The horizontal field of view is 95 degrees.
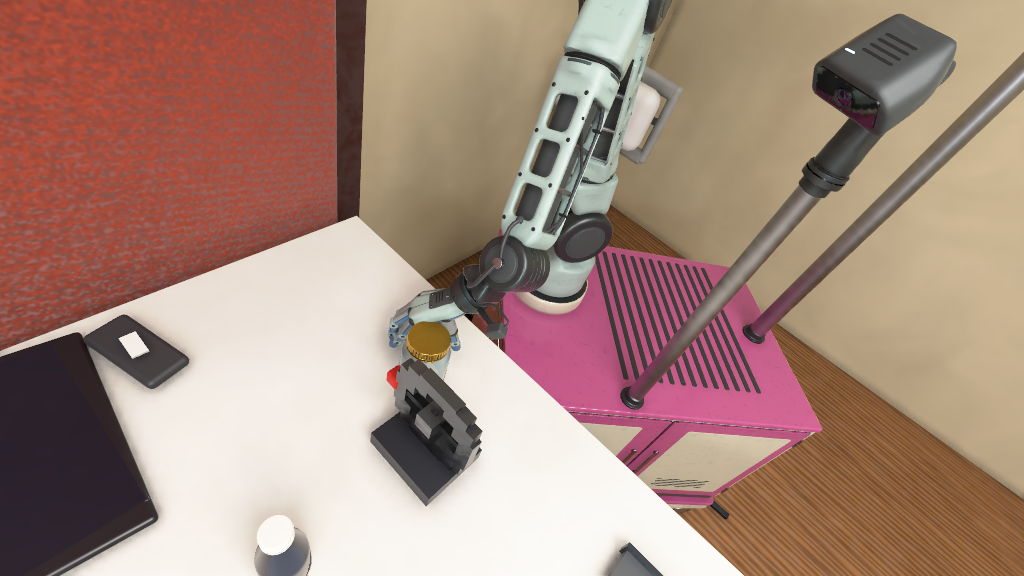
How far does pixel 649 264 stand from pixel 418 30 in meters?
0.833

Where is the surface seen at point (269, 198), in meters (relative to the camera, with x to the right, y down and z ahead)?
(-0.442, -0.163, 0.861)

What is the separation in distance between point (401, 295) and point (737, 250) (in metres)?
1.923

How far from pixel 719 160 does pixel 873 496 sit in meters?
1.465

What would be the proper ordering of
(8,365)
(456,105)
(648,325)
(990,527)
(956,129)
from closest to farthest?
(8,365) < (956,129) < (648,325) < (456,105) < (990,527)

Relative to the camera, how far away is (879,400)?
6.945 feet

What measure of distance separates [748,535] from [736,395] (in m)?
0.756

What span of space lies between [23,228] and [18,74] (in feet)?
0.669

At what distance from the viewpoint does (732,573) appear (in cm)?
67.4

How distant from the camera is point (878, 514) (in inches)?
67.09

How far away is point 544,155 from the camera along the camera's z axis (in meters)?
0.625

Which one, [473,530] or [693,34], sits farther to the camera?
[693,34]

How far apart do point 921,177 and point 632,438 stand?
0.741m

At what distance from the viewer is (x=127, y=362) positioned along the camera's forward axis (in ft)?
2.092

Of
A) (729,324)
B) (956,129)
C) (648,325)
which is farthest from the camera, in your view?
(729,324)

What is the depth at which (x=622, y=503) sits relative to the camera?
70.2cm

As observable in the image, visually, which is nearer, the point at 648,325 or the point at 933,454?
the point at 648,325

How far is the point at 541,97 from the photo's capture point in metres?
1.679

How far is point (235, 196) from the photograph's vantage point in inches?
31.77

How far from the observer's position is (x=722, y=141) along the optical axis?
2110mm

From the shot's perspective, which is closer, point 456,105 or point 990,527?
point 456,105

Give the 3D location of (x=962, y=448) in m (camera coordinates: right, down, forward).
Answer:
(1.910, 0.680, 2.004)

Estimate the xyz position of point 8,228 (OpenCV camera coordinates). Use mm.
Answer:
(-636, -75, 598)
